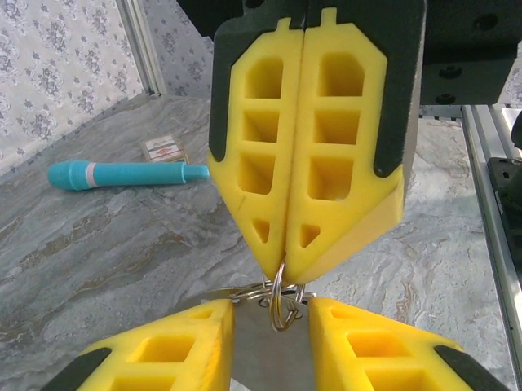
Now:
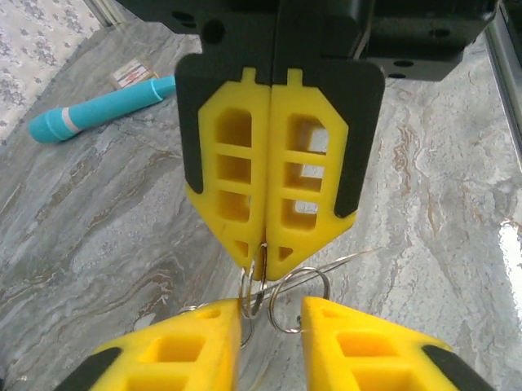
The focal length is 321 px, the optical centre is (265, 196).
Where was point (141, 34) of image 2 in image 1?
[180, 113]
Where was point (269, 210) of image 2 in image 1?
moved
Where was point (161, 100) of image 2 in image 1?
[184, 183]
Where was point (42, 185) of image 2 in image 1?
[39, 228]
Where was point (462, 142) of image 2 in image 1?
[458, 315]
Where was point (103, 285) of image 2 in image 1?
hidden
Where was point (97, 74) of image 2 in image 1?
[128, 135]
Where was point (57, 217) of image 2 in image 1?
[45, 269]
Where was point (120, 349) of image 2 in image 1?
on the gripper
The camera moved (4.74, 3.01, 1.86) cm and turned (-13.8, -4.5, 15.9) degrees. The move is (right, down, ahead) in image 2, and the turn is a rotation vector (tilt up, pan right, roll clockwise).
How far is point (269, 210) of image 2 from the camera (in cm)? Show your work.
Match in image 1: it moved, so can't triangulate
Depth by eye ≈ 9.1 cm
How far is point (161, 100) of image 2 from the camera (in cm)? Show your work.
Match in image 1: (184, 183)
Lens distortion: small
Corrected for the turn = (184, 183) rotated by (13.8, 4.5, -15.9) degrees = (197, 125)
Parallax in x = 197 - 161 = 36 px
Pixels from centre = 197 - 265 = -68 px
Depth = (focal length * move right - pixels from centre * move ahead) / parallax = (321 * 4.74 - (-68) * 1.86) / 36 = (1521.54 - (-126.48)) / 36 = 1648.02 / 36 = 45.8 cm
